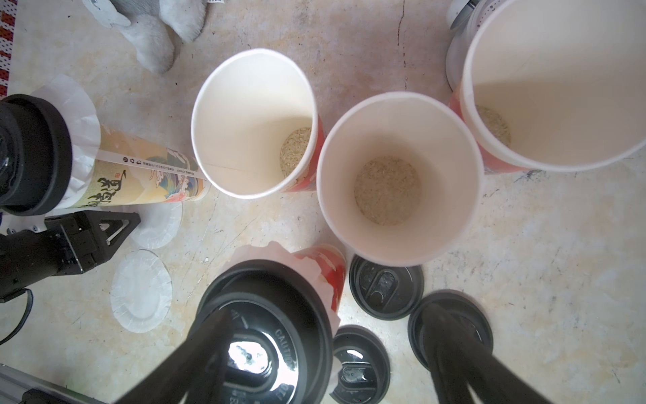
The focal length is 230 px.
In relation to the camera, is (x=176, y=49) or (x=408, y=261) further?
(x=176, y=49)

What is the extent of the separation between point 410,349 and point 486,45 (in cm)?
29.3

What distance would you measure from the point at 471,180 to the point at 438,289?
19.9 cm

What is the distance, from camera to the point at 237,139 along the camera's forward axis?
0.618 ft

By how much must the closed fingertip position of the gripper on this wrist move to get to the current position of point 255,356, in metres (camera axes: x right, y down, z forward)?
(-0.038, 0.027, 0.025)

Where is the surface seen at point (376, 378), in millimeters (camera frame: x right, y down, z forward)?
(60, 197, 266)

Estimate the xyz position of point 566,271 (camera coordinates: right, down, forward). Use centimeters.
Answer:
(26.2, 7.4, 24.5)

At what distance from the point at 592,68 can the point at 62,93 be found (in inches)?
14.08

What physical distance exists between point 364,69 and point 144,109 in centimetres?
36.3

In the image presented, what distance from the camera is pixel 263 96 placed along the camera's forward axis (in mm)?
183

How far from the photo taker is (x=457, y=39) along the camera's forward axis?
0.261 metres

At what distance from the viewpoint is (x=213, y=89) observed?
0.510ft

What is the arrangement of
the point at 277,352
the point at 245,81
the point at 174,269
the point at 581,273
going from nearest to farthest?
1. the point at 277,352
2. the point at 245,81
3. the point at 581,273
4. the point at 174,269

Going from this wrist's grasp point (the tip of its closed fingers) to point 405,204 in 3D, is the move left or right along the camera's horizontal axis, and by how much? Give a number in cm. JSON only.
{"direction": "right", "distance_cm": 7.9}

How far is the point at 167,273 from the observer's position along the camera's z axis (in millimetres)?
354

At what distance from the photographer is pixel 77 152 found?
17.6cm

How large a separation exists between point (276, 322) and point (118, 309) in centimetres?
41.5

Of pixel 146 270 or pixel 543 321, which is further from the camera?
pixel 146 270

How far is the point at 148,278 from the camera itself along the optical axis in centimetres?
35.7

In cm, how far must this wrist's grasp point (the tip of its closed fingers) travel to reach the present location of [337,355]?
22.3

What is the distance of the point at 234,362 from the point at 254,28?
0.391 meters

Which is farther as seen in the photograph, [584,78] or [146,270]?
[146,270]

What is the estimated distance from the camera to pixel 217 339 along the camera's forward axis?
0.087 meters

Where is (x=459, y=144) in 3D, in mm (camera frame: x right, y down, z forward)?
(72, -27, 121)

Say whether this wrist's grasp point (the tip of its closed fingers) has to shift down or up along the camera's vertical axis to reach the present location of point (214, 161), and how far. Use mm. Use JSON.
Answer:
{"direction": "up", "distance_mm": 75}

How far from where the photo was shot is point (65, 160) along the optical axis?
0.564 ft

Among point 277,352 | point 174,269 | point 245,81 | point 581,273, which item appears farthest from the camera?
point 174,269
